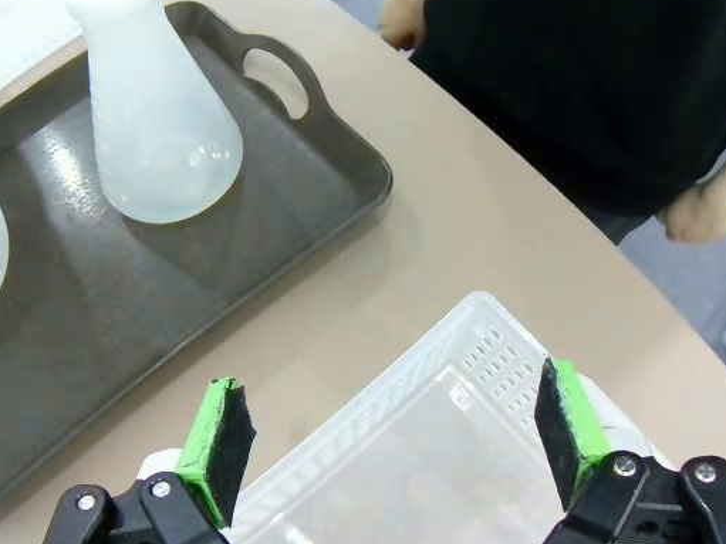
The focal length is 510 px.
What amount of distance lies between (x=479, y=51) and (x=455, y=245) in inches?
8.37

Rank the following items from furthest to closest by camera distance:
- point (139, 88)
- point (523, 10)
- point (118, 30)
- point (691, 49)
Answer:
1. point (523, 10)
2. point (691, 49)
3. point (139, 88)
4. point (118, 30)

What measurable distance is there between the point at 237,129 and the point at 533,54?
0.254 meters

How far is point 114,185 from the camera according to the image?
300 millimetres

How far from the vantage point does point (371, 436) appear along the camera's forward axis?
28.5 centimetres

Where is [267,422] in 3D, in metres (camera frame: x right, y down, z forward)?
(-0.056, 0.087, 0.288)

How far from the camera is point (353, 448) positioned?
11.07 inches

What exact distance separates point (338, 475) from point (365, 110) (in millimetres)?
267

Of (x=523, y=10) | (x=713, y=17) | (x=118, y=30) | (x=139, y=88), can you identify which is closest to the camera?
(x=118, y=30)

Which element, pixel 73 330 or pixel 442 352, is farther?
pixel 73 330

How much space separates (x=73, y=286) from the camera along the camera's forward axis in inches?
12.30

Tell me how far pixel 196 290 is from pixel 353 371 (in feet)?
0.364

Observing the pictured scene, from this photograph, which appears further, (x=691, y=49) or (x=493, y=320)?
(x=691, y=49)

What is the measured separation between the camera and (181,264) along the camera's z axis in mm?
323

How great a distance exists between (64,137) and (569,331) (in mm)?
412

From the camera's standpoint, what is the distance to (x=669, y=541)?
79 mm

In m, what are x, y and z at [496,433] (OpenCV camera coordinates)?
(0.079, 0.097, 0.290)

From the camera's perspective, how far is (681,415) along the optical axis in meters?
0.296

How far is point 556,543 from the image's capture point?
7.0cm

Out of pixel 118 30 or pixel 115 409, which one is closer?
pixel 118 30

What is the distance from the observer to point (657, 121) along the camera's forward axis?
35.9cm

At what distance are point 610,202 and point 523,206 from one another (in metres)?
0.167

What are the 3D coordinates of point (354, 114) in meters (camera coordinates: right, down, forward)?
(-0.007, -0.122, 0.387)
